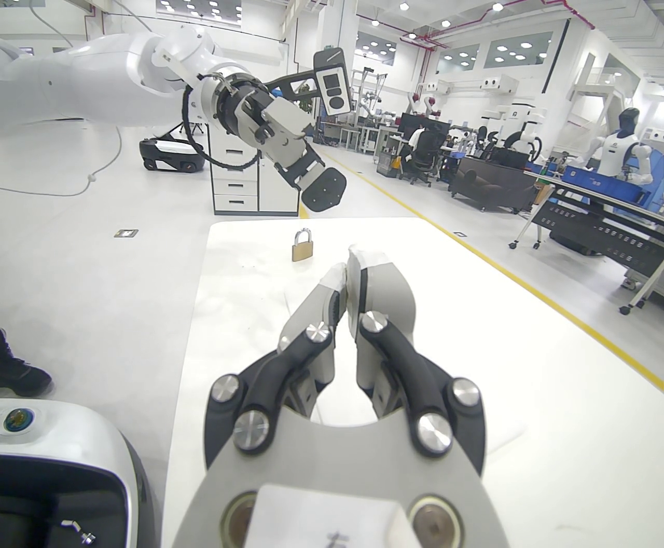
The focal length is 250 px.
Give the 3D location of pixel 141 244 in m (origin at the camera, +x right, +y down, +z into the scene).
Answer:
(-1.368, -0.121, 1.688)

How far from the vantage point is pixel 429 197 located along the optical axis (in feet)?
12.54

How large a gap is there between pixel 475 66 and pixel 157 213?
23.234 feet

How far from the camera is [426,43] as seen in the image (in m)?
5.59

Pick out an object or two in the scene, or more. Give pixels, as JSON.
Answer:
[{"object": "white drawer cabinet", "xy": [237, 176]}]

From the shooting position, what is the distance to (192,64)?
26.8 centimetres

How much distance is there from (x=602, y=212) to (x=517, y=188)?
1744 millimetres

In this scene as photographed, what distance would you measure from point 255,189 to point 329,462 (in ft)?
7.64

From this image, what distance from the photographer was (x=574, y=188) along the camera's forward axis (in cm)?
194.8

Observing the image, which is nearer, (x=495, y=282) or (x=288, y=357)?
(x=288, y=357)

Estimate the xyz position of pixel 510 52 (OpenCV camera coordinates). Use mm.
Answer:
(3679, -4381, 4839)

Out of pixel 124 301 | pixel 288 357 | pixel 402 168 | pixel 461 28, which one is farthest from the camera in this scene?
pixel 461 28

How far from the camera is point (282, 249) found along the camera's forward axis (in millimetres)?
516

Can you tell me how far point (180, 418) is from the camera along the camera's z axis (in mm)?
223

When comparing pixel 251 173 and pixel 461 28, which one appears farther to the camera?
pixel 461 28

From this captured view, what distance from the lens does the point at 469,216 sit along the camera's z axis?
10.655 feet

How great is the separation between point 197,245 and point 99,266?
0.59 meters

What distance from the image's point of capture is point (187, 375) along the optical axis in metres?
0.26
